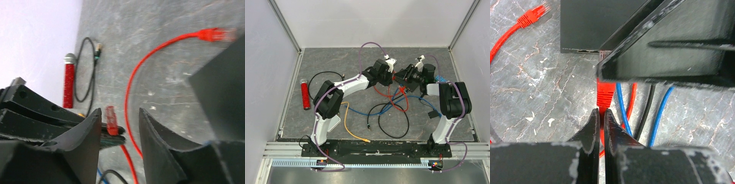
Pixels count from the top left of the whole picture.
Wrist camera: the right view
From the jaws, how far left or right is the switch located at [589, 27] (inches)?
Left by 0.6 in
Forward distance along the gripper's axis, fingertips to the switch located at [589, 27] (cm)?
10.5 cm
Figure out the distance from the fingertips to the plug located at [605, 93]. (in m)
0.032 m
